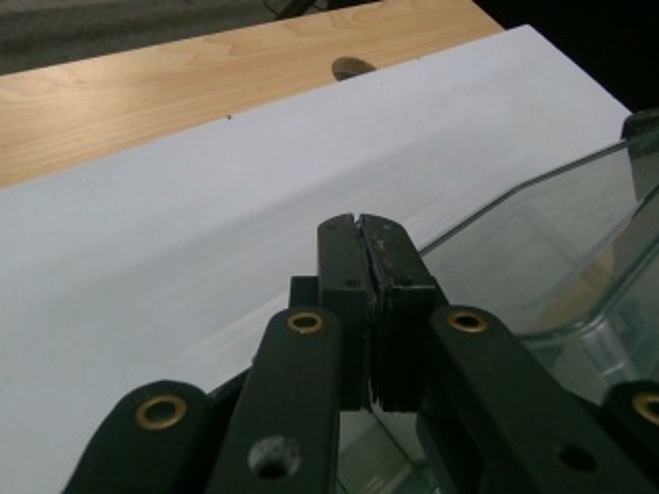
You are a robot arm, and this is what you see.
What's the camera's distance to the surface at column 618, row 422, in cm? Just the number. 5.6
Report the depth difference of the surface at column 575, row 138 with respect to the surface at column 11, row 474. (Unit: cm) Just the number. 24.6
Is the surface at column 200, row 103 or is the surface at column 563, row 83 the farther one from the camera? surface at column 563, row 83
Estimate the real-world distance between the surface at column 618, row 422 and the surface at column 11, row 474. (Unit: cm) Just the number. 20.1
